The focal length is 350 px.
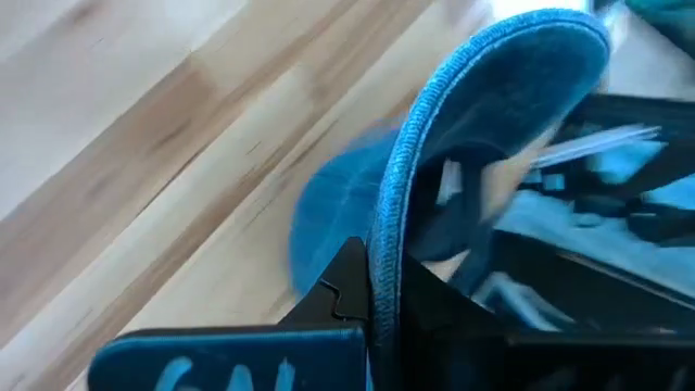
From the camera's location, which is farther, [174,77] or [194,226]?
[194,226]

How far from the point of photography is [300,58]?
235 millimetres

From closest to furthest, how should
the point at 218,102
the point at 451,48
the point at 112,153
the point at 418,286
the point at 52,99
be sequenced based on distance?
1. the point at 418,286
2. the point at 52,99
3. the point at 112,153
4. the point at 218,102
5. the point at 451,48

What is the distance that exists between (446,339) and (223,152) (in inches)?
7.84

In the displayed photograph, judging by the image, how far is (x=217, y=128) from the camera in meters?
0.215

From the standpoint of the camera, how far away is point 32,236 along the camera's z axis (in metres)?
0.173

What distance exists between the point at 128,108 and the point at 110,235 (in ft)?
0.235

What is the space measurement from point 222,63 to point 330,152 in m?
0.104

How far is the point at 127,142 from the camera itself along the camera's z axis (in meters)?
0.186

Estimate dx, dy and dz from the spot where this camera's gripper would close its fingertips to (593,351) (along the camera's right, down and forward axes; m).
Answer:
(0.015, -0.003, -0.074)

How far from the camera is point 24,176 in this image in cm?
16.4

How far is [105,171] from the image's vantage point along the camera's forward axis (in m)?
0.184

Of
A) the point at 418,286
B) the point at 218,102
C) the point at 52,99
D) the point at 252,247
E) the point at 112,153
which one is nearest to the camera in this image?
the point at 418,286

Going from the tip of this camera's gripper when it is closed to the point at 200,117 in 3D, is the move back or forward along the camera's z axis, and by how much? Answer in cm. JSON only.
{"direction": "forward", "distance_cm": 9.6}

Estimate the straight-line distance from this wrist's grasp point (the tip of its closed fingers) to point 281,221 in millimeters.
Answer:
171

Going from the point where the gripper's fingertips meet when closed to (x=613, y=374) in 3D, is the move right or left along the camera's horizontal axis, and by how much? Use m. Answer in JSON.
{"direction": "right", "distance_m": 0.018}

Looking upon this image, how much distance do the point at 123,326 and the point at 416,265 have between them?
21.4 cm

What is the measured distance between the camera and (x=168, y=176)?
8.08 inches

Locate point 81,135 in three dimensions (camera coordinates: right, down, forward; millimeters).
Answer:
(-133, -32, 173)

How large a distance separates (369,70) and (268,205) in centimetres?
13.1

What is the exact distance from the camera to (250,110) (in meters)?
0.224

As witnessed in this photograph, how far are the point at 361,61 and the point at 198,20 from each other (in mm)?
120

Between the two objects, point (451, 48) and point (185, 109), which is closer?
point (185, 109)

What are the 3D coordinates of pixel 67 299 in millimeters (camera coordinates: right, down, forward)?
(-156, 55, 192)

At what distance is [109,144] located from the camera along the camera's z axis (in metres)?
0.181

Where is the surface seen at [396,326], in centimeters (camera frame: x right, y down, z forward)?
(1.0, 2.7, 7.5)
